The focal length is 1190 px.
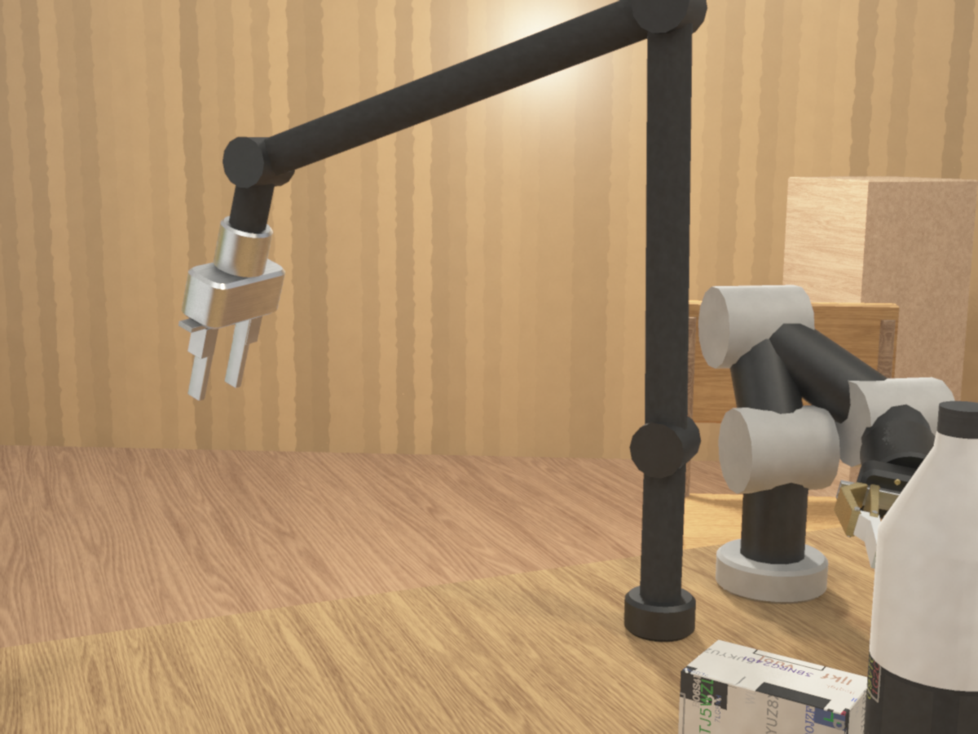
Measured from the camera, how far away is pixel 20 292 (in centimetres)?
446.1

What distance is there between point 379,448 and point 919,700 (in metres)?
3.858

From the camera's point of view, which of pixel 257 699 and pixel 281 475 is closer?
pixel 257 699

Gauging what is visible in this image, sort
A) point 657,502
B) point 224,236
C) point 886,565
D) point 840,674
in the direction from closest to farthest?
point 886,565 → point 840,674 → point 657,502 → point 224,236

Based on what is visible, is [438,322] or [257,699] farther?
[438,322]

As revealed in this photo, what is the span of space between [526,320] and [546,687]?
3371 millimetres

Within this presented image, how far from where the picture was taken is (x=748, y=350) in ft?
4.093

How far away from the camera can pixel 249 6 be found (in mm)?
4219

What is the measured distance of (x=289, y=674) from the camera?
104.6cm

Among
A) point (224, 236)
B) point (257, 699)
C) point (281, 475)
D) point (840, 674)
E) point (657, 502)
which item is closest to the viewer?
point (840, 674)

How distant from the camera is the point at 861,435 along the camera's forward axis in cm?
118.6

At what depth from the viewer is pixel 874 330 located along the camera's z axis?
90.60 inches

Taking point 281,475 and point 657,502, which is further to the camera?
point 281,475

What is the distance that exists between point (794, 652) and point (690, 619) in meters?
0.098

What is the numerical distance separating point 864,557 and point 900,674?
68.8 centimetres

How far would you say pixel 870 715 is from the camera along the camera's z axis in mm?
725

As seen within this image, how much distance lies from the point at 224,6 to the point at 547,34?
11.288 feet

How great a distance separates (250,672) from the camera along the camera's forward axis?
1.050 metres

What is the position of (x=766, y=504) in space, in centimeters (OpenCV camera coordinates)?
(28.4, 14.1, 122.2)

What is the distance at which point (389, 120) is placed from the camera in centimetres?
114.9

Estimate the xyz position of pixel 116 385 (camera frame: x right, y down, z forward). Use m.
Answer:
(-1.409, 0.069, 4.504)

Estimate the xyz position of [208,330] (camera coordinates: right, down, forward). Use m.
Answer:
(-0.299, -0.039, 1.267)

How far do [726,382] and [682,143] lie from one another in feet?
4.393
